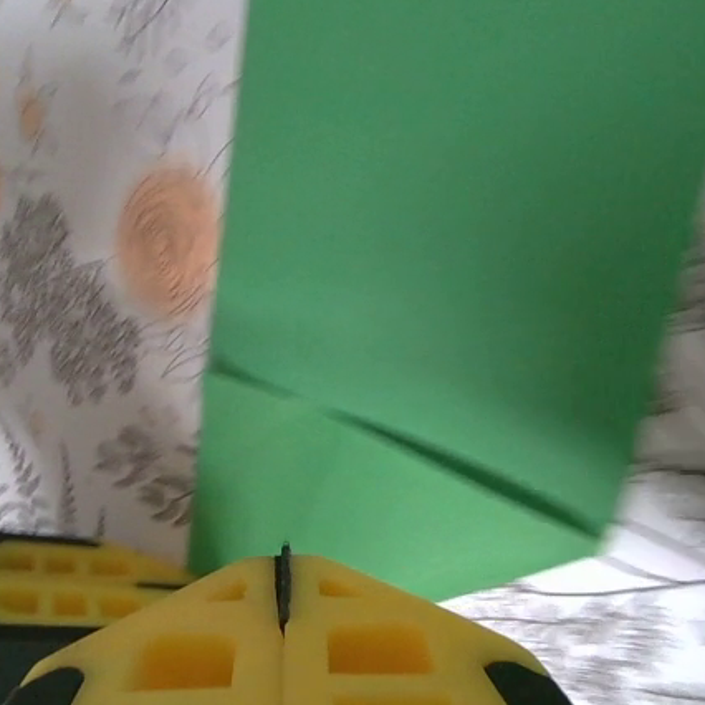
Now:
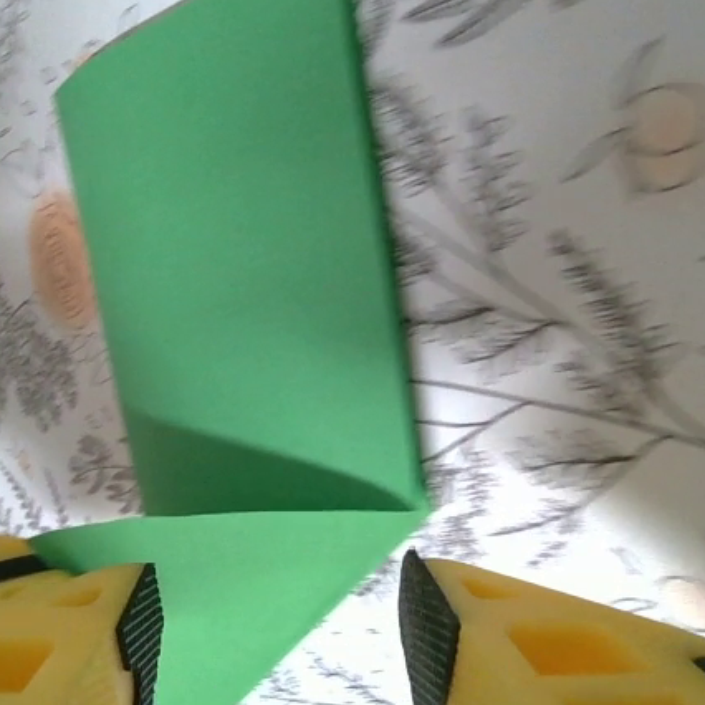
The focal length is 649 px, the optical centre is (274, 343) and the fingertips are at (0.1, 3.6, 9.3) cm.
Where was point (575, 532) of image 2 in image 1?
out of view
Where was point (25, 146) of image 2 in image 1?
[158, 99]
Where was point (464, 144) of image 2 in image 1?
out of view
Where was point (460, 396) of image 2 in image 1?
[656, 548]
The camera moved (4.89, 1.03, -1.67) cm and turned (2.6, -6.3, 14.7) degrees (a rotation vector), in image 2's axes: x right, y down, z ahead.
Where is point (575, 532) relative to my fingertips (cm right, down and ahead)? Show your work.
Same point in image 1: out of view, so can't triangulate
Estimated depth ≈ 10.5 cm
Right of the camera = (x - centre x) · depth / focal length = (575 - 274) · 10.5 / 649 = 4.9 cm
Down from the camera = (y - centre y) · depth / focal length = (532 - 343) · 10.5 / 649 = 3.1 cm
Offset = (right, down, depth) - fingertips = (4.9, 3.1, 10.5) - (0.1, 3.6, 9.3) = (4.8, -0.5, 1.2) cm
Between the fingers? maybe
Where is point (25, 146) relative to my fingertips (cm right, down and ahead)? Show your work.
Same point in image 1: (158, 99)
Lens distortion: small
With the camera's turn undone = (158, 99) rotated by (-2.6, 6.3, -14.7) degrees = (179, 163)
Disparity in x = 179 - 25 = 154 px
Pixels from centre = 179 - 274 = -95 px
Depth = (focal length · move right - pixels from centre · move ahead) / disparity = (649 · 4.89 - (-95) · (-1.67)) / 154 = (3173.61 - 158.65) / 154 = 3014.96 / 154 = 19.6 cm
Right of the camera = (x - centre x) · depth / focal length = (25 - 274) · 19.6 / 649 = -7.5 cm
Down from the camera = (y - centre y) · depth / focal length = (146 - 343) · 19.6 / 649 = -5.9 cm
Offset = (right, down, depth) - fingertips = (-7.5, -5.9, 19.6) - (0.1, 3.6, 9.3) = (-7.6, -9.5, 10.3) cm
Between the fingers? no
